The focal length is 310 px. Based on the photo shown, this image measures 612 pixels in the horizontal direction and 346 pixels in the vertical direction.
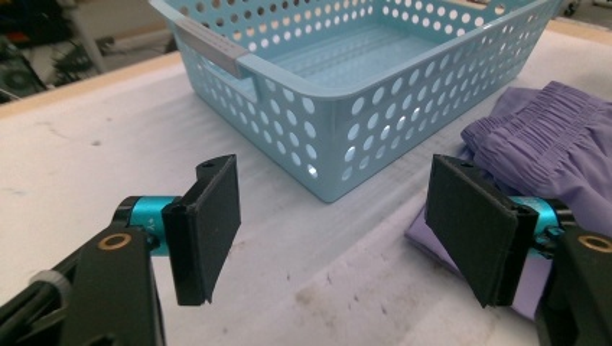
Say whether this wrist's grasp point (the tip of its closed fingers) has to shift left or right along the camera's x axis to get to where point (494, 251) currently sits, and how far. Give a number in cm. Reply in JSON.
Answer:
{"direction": "right", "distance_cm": 3.6}

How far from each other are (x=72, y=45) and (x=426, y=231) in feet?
7.854

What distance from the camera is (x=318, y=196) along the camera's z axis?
0.205 metres

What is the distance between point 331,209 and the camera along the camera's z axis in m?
0.197

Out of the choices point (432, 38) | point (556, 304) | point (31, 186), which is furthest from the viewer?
point (432, 38)

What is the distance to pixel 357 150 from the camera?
179 mm

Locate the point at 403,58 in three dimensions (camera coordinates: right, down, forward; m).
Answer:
(0.107, -0.127, 0.344)

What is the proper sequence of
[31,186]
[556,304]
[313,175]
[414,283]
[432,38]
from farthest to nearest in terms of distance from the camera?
[432,38] → [31,186] → [313,175] → [414,283] → [556,304]

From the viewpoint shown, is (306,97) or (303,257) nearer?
(306,97)

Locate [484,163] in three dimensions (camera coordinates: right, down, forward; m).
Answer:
(0.106, -0.006, 0.186)

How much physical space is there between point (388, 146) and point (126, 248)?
172 mm

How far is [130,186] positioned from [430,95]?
0.685 feet

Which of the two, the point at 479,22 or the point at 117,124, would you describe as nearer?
the point at 117,124

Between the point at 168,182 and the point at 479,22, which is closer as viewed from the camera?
the point at 168,182

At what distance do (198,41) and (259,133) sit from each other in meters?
0.069

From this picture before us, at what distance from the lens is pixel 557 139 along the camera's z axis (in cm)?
20.3

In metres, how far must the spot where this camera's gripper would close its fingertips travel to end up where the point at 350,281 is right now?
0.070

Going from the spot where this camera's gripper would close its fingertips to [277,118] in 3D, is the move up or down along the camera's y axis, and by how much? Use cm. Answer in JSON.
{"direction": "up", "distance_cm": 4.0}

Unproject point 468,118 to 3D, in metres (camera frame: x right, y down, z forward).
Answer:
(0.140, -0.047, 0.269)

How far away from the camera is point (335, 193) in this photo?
0.194 meters

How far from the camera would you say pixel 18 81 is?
3.871ft

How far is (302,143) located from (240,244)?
0.068 meters

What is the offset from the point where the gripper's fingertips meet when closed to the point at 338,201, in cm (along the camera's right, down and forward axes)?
(1.1, 1.1, 8.9)

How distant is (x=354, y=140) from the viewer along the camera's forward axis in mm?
170

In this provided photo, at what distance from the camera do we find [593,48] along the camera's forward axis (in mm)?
379

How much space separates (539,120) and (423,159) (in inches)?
3.19

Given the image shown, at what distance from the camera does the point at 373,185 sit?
21.3 centimetres
